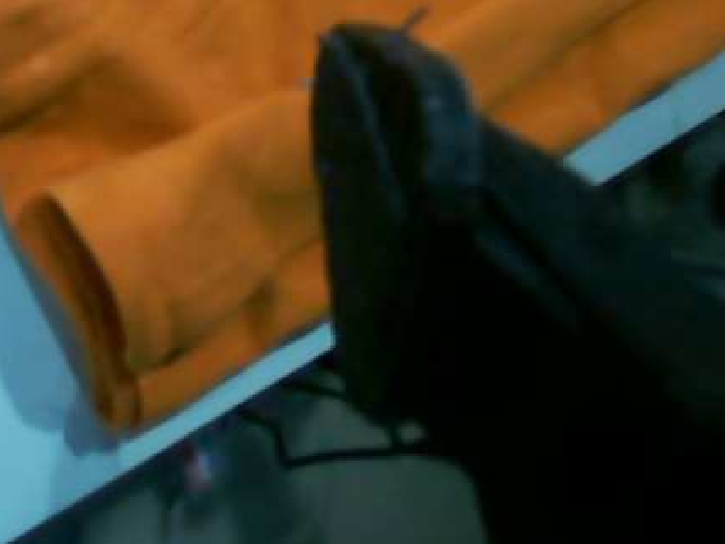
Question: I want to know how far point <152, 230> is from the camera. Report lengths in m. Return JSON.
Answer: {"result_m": 0.194}

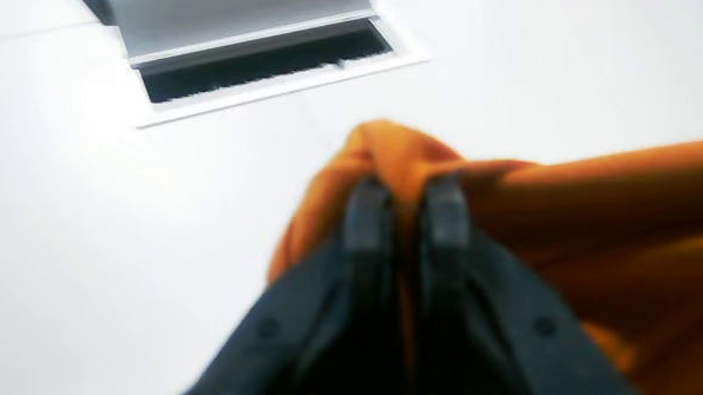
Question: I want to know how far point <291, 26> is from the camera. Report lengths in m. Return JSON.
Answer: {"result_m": 0.588}

